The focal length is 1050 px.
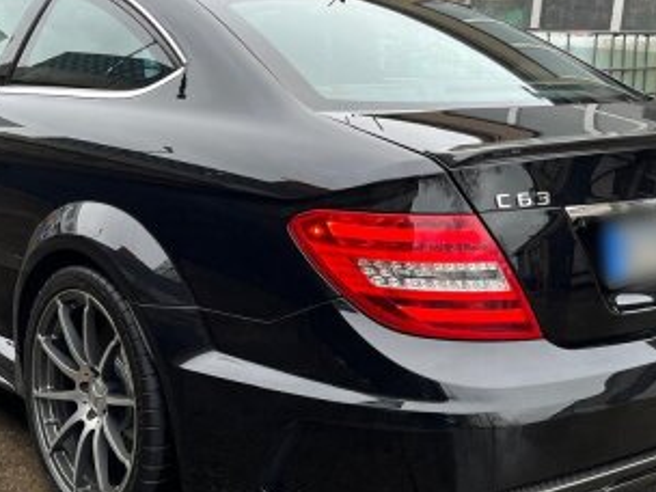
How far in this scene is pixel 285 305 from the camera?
216cm

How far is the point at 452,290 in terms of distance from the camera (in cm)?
207

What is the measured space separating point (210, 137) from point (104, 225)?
0.37m

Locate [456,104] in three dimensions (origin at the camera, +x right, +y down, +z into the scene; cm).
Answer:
(30, -34, 253)

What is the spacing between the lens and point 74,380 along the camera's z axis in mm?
2715

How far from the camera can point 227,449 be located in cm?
227

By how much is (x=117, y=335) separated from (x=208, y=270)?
353mm

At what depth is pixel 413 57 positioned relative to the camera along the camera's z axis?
2871mm

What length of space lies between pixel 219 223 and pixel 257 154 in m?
0.17

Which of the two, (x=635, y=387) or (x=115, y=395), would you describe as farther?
(x=115, y=395)

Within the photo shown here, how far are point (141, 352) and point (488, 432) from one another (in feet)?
2.80

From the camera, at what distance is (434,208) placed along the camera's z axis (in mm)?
2059

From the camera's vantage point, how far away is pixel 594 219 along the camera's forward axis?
7.17 feet

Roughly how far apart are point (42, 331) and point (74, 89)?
68 centimetres

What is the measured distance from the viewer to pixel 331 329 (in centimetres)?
210

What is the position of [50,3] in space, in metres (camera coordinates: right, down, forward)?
(-0.85, -0.75, 3.20)

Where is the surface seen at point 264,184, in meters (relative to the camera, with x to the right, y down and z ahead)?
(-0.14, -0.13, 2.22)

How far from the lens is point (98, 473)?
8.67 ft

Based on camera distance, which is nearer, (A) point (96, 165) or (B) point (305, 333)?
(B) point (305, 333)

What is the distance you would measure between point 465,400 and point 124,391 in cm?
94
